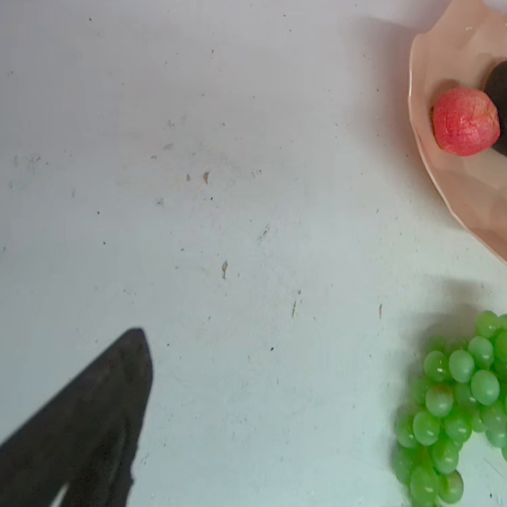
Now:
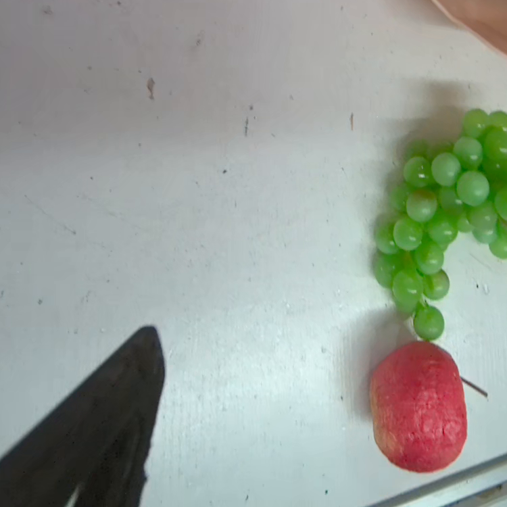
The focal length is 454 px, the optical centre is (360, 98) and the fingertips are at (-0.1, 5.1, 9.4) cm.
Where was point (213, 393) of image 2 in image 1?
out of view
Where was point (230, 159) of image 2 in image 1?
[278, 337]
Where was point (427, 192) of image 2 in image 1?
[444, 386]
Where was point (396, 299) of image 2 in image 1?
[412, 498]
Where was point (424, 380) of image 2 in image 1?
out of view
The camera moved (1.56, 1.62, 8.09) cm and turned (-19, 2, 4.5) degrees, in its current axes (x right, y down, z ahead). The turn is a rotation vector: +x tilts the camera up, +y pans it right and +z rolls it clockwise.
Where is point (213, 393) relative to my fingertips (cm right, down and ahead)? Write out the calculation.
In image 1: out of view, so can't triangulate
Depth ≈ 24.6 cm
Right of the camera ≈ -8.0 cm
Down from the camera ≈ 15.0 cm
Offset = (right, down, depth) − fingertips = (-8.0, 15.0, 24.6) − (-0.1, 5.1, 9.4) = (-7.9, 9.9, 15.2) cm
If I closed now, would that point be between the fingertips? no
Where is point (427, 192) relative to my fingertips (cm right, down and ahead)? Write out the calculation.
In image 1: (444, 386)
Lens distortion: small
With the camera's turn undone = (444, 386) rotated by (19, -2, -4.5) degrees = (432, 200)
Disparity in y = 200 − 192 = 8 px, too small to triangulate
Depth ≈ 27.3 cm
Right of the camera ≈ 4.0 cm
Down from the camera ≈ 5.3 cm
Offset = (right, down, depth) − fingertips = (4.0, 5.3, 27.3) − (-0.1, 5.1, 9.4) = (4.1, 0.2, 17.9) cm
If I closed now, would that point be between the fingertips? no
